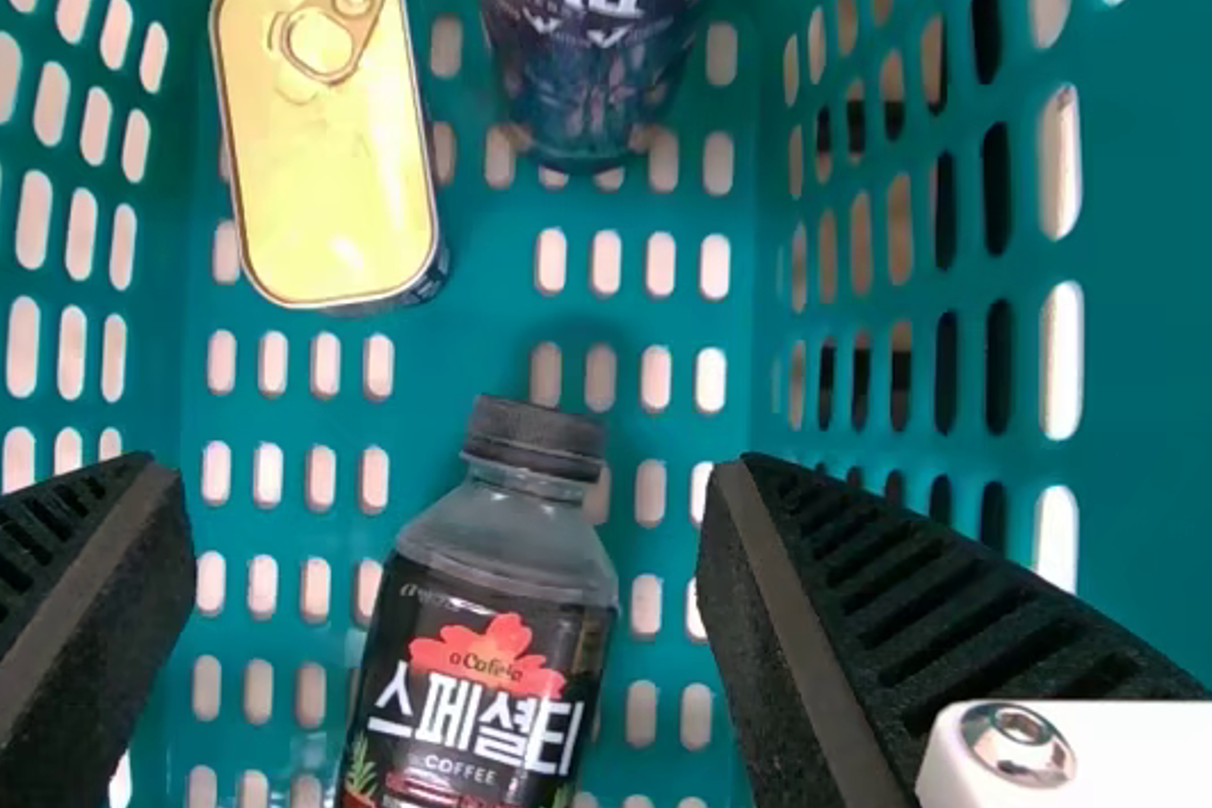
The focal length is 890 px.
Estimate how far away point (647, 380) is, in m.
0.293
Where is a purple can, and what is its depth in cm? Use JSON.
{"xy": [606, 14], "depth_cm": 17.5}
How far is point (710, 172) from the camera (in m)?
0.294
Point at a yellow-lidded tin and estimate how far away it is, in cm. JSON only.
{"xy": [327, 126], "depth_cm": 24.7}
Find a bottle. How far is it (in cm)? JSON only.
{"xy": [471, 724], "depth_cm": 22.4}
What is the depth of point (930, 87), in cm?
19.2
